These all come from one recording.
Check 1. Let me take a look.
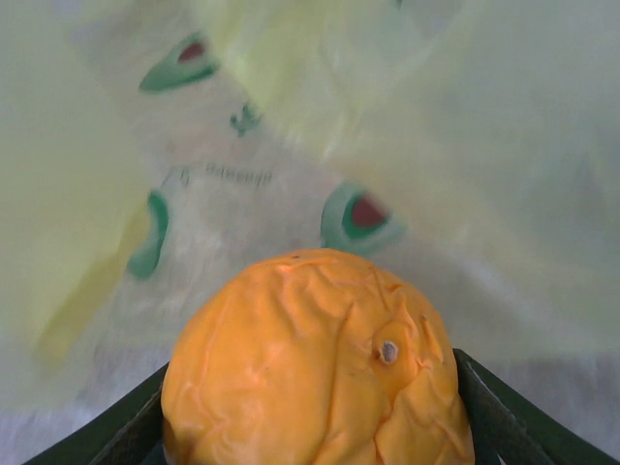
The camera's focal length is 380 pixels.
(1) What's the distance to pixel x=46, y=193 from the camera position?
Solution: 20.0cm
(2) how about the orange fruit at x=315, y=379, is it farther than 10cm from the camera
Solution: No
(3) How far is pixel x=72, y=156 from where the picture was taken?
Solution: 20.9cm
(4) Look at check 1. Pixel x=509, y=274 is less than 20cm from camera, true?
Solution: Yes
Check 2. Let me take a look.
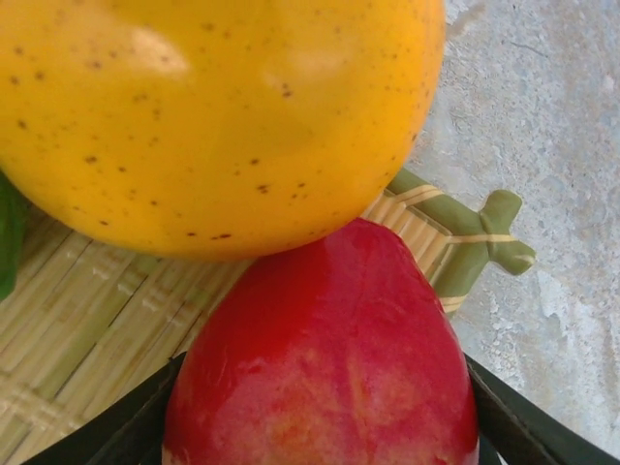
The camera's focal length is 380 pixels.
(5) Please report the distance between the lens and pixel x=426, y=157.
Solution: 13.6cm
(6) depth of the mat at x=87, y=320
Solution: 9.5cm
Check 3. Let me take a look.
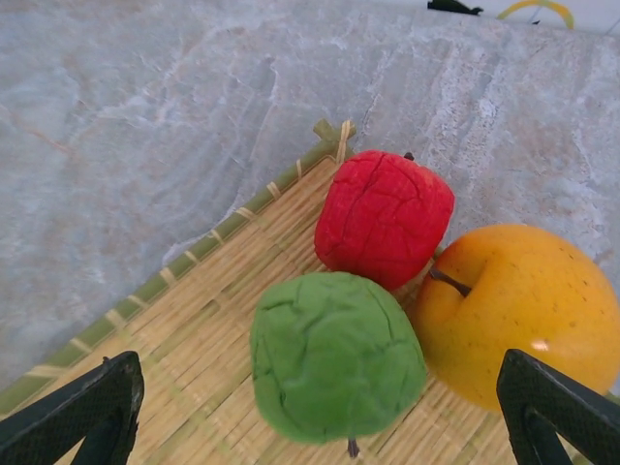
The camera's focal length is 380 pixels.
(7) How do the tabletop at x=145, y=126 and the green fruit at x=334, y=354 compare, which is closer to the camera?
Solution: The green fruit
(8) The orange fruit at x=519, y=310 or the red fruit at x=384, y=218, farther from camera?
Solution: The red fruit
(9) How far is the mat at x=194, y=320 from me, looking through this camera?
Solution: 18.2cm
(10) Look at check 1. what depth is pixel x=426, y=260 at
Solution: 14.4cm
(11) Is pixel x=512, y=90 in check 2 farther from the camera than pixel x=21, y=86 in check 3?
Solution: No
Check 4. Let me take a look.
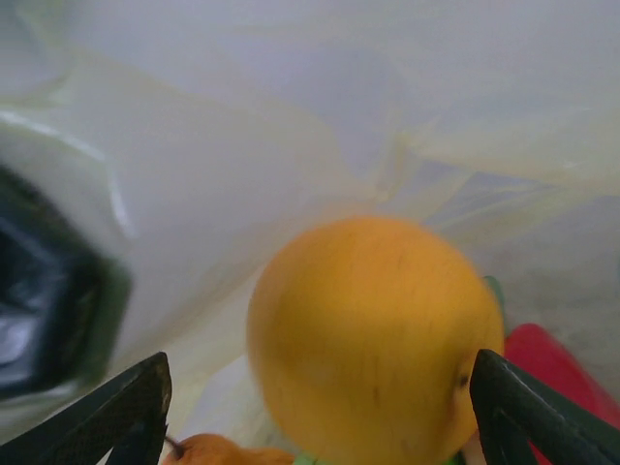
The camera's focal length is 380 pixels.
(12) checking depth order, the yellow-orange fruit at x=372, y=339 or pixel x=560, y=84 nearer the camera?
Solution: The yellow-orange fruit at x=372, y=339
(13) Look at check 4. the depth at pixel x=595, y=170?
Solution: 22.8cm
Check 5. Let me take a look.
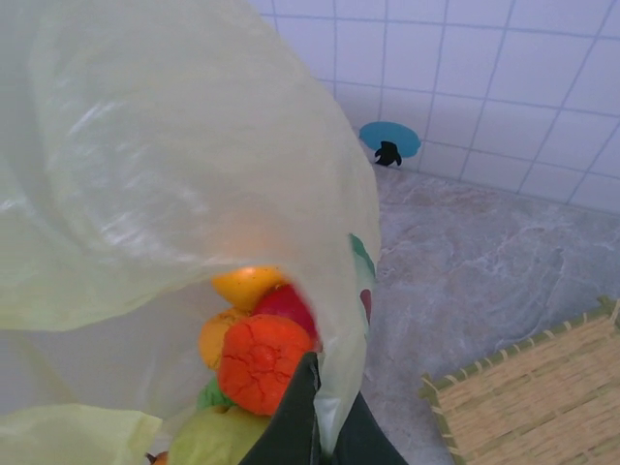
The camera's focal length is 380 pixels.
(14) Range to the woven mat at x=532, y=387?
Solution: 34.1cm
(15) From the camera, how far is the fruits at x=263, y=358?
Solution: 15.4cm
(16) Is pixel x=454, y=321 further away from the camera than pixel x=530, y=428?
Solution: Yes
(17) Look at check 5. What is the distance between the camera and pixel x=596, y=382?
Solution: 33.8cm
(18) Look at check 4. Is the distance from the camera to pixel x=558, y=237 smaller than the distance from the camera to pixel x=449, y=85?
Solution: Yes
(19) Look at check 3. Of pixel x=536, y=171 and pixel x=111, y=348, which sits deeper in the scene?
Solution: Pixel x=536, y=171
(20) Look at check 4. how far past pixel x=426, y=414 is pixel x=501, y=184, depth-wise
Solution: 15.7cm
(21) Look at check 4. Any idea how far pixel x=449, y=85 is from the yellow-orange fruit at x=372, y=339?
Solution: 23.3cm
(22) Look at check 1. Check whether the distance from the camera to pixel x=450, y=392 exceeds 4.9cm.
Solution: Yes
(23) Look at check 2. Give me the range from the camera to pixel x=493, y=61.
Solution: 15.2cm
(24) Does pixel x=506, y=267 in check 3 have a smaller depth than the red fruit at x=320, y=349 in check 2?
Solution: No
